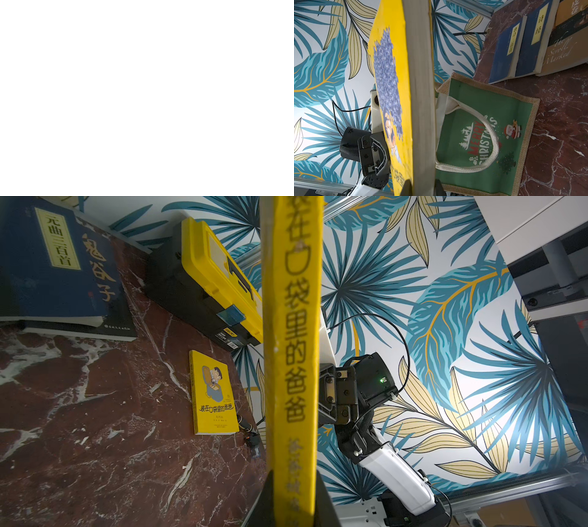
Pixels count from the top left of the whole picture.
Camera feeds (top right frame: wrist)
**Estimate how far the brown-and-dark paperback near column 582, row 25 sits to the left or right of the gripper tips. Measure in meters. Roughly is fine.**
right by 0.32 meters

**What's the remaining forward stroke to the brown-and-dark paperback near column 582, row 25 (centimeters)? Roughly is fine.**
26 centimeters

